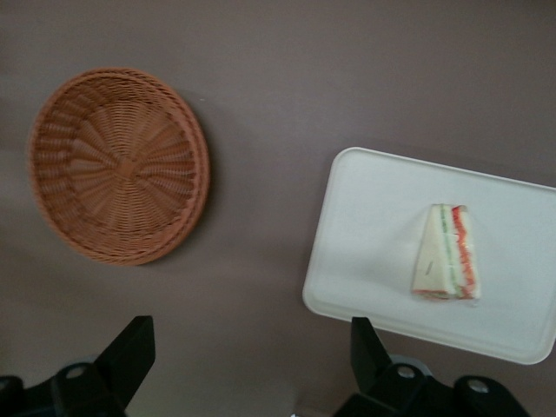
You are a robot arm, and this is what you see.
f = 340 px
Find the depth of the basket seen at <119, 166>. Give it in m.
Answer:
0.543 m
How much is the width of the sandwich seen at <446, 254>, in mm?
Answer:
75 mm
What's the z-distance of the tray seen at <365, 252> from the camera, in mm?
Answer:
517 mm
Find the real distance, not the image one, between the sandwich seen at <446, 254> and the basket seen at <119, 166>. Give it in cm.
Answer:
51.4 cm
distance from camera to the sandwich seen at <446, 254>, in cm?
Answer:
46.2 cm
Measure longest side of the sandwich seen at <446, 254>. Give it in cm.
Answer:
13.8 cm
